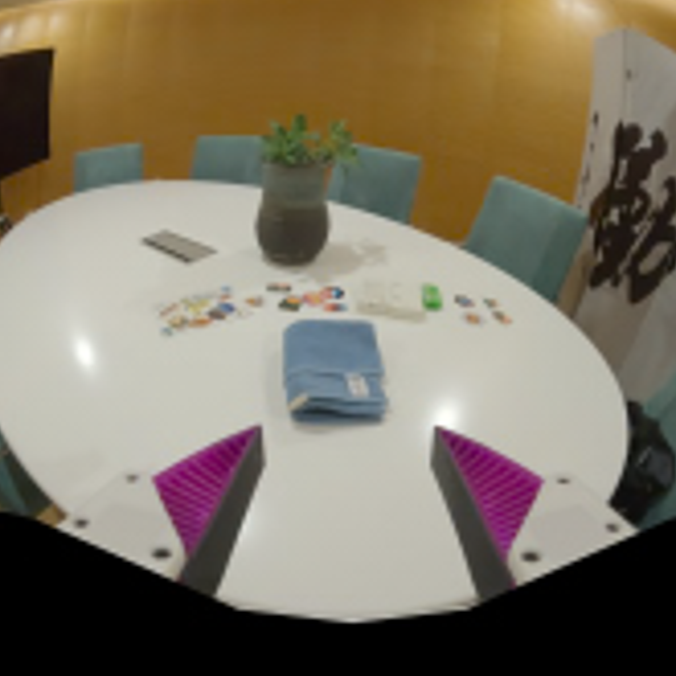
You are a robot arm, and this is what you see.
The depth of point (526, 227) is 1.27 meters.
A string stretched from point (198, 43) to point (538, 92) would measure 3.11 meters.
The distance from the camera to point (538, 92) comes out to 1.80 meters.
In this image, the depth of point (473, 10) is roughly 1.68 meters.
Looking through the camera, point (358, 96) is about 2.56 meters away.
Between point (231, 170) and point (198, 43), the more distant from the lens is point (198, 43).
The camera sees point (460, 149) at a depth of 2.43 meters.
